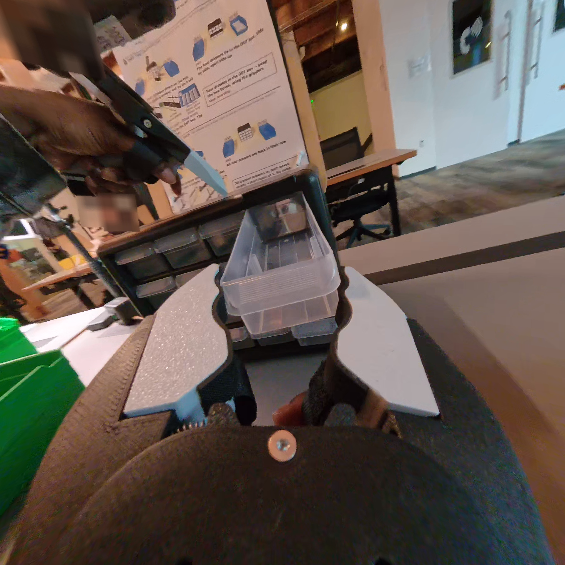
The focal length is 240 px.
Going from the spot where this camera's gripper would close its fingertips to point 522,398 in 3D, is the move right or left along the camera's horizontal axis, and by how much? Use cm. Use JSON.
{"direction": "right", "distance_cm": 19.8}

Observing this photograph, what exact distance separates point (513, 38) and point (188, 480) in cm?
534.4

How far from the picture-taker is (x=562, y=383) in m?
0.195

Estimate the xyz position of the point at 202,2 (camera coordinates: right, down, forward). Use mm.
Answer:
(-121, -427, 362)

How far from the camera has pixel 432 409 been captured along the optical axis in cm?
6.1

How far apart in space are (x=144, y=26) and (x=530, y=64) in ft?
17.269

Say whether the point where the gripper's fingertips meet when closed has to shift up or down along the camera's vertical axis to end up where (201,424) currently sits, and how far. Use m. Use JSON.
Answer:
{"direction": "down", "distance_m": 0.050}

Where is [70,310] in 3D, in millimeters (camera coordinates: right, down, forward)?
(-3552, 465, 3966)

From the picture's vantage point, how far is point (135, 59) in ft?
1.355

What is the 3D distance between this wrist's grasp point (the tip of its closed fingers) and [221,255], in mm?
150

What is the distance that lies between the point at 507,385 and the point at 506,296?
13.6 centimetres

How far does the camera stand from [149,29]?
0.205 m

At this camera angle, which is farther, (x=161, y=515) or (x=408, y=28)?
(x=408, y=28)

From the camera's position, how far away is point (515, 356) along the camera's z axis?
0.226 metres

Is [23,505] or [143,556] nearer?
[143,556]

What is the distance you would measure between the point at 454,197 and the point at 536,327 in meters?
3.044

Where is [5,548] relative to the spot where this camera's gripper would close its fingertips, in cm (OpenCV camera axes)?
(-26.3, 26.1, 8.1)

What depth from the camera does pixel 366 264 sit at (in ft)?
1.576

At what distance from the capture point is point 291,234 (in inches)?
9.15

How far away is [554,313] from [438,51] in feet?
15.625

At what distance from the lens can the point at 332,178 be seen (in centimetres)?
150.9

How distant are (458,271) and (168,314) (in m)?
0.420

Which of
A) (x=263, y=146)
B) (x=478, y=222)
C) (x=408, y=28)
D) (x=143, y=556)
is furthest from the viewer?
(x=408, y=28)

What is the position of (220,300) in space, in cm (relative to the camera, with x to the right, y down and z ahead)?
(-2.6, 0.8, 10.0)

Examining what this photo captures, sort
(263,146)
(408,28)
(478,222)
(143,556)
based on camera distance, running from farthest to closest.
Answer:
1. (408,28)
2. (478,222)
3. (263,146)
4. (143,556)

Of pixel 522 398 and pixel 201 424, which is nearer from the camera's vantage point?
pixel 201 424

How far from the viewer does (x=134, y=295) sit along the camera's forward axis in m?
0.301
